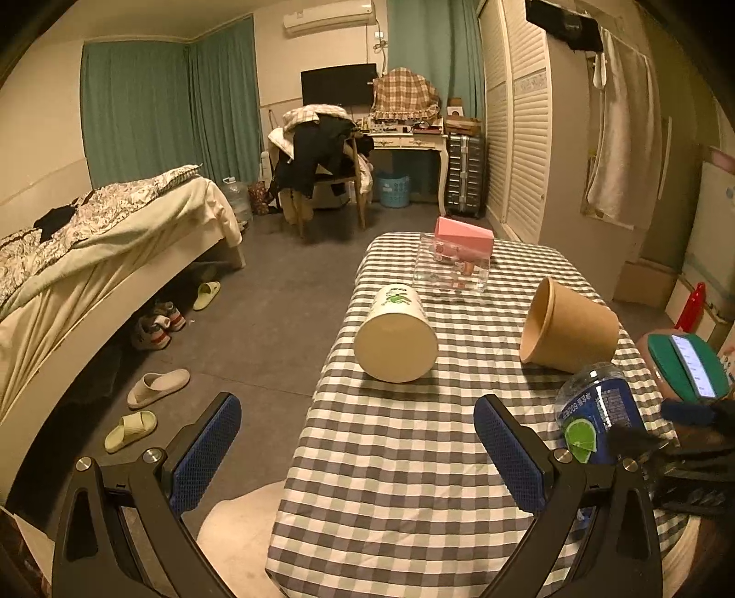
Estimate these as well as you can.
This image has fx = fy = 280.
Q: the depth at the brown kraft paper cup at [569, 330] in cm? Leave out the unit.
A: 19.8
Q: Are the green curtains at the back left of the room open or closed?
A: The green curtains are closed.
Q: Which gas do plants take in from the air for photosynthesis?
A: Carbon dioxide
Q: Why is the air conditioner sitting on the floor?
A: The air conditioner isn't on the floor; it is mounted high on the wall.
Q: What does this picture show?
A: A gripper is held over a checked tablecloth with paper cups, a bottle and a pink box on it, in a bedroom with a bed, a desk and a chair piled with clothes.
